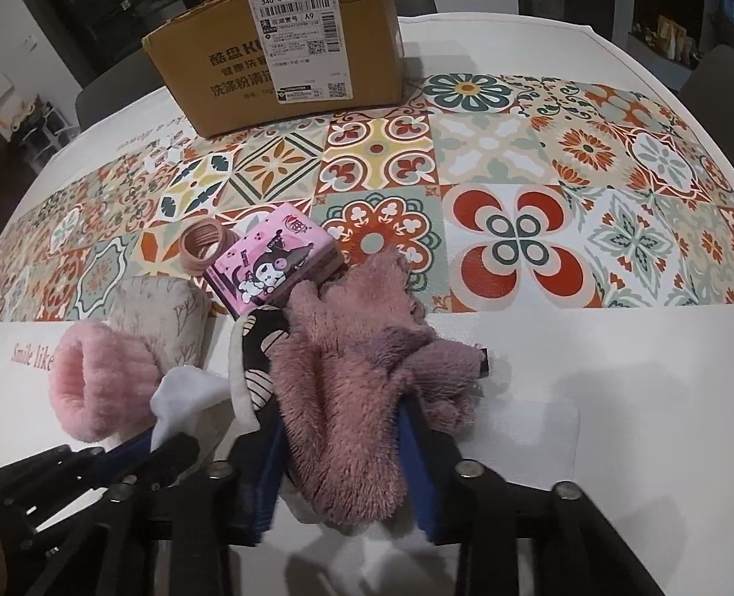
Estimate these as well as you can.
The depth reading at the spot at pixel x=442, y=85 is 29.5 cm.
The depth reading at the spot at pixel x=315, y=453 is 10.4 cm.
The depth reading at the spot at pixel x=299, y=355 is 12.7 cm.
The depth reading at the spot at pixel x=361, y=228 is 21.7 cm.
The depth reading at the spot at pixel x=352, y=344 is 13.5 cm.
